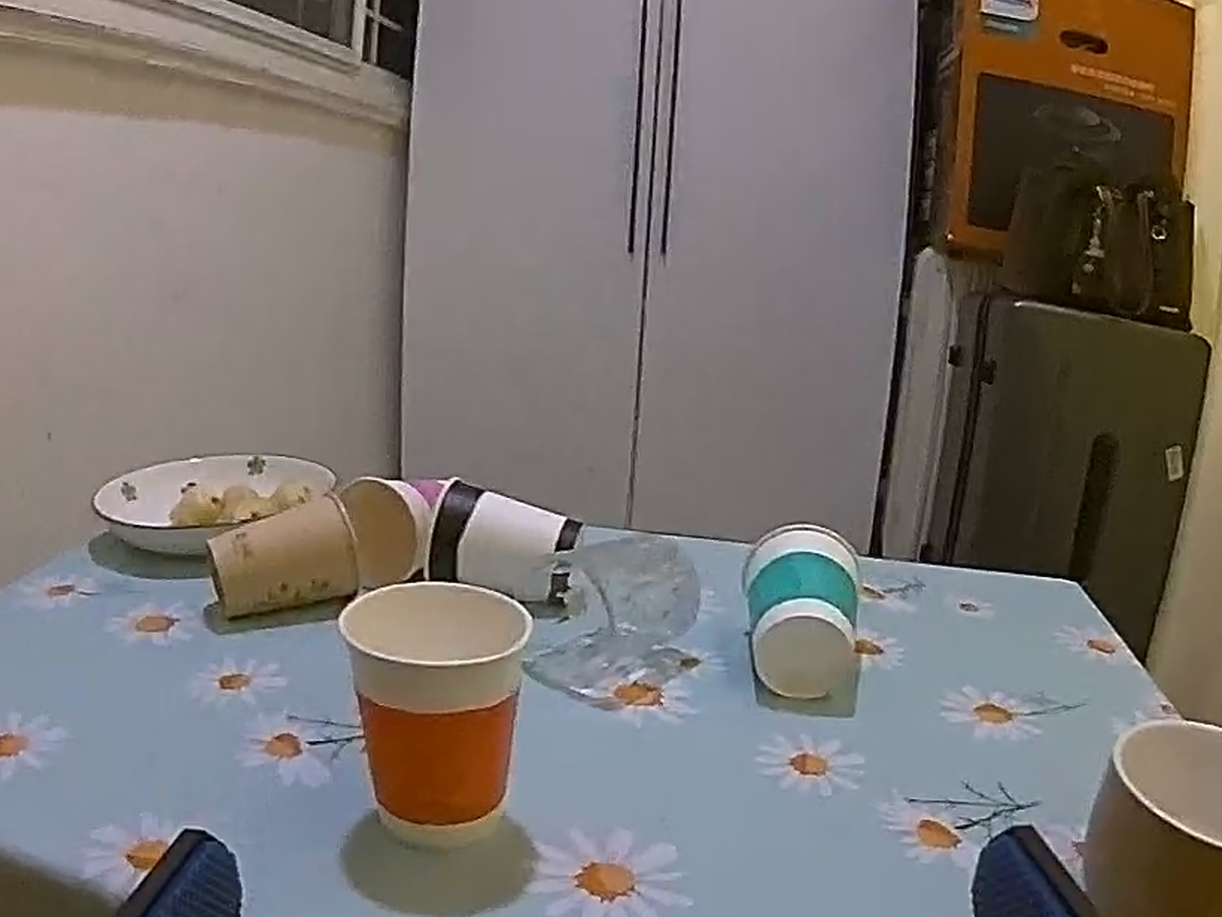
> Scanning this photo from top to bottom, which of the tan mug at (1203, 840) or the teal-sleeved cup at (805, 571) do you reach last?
the tan mug
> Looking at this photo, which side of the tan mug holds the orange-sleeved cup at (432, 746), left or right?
left
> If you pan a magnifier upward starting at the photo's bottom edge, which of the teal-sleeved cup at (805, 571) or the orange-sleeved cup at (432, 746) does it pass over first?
the orange-sleeved cup
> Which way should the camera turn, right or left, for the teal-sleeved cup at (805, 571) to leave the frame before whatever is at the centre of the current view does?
left
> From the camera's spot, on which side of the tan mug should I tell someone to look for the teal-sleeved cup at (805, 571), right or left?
left
